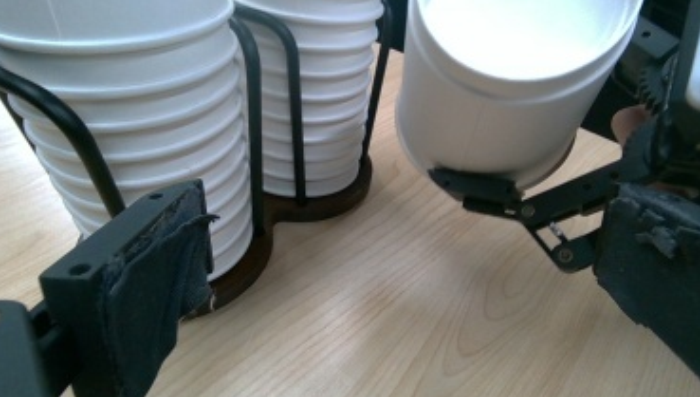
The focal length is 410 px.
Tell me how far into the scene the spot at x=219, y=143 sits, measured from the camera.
Approximately 7.0 in
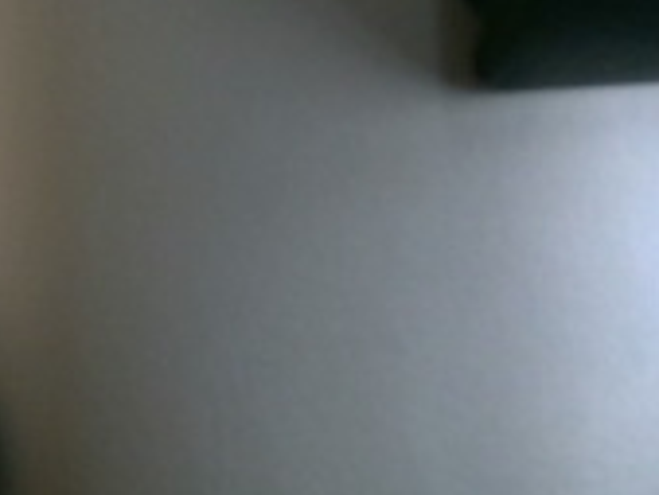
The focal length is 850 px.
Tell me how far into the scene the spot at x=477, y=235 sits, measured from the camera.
Approximately 2.0 in
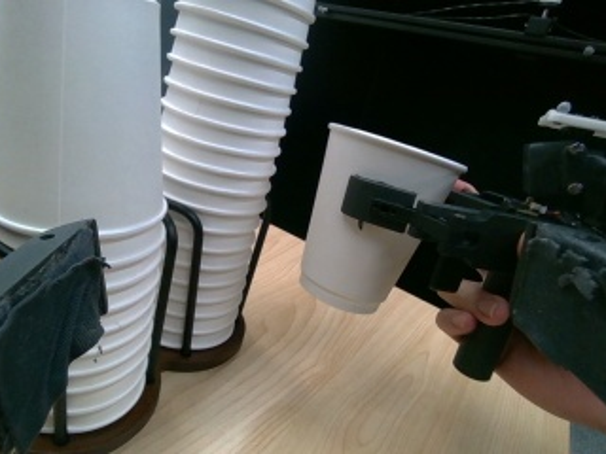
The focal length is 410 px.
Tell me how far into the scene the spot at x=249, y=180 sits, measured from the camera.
Approximately 10.6 in
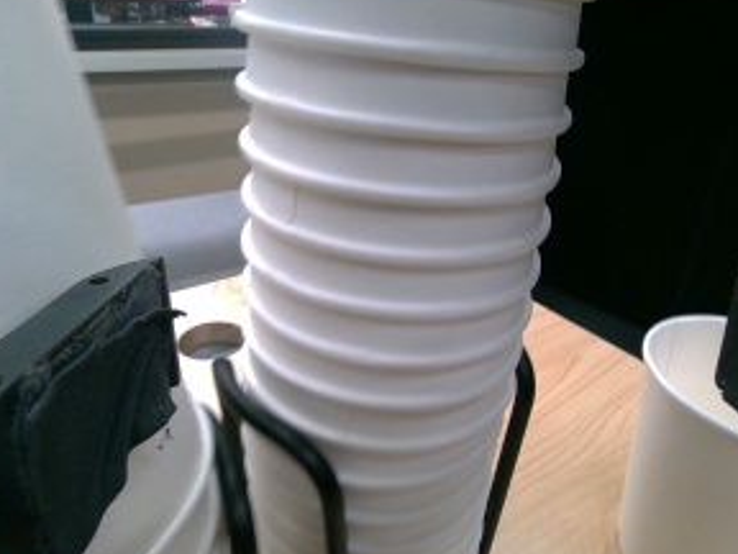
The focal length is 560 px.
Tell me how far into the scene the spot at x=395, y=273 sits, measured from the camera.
Approximately 5.1 in
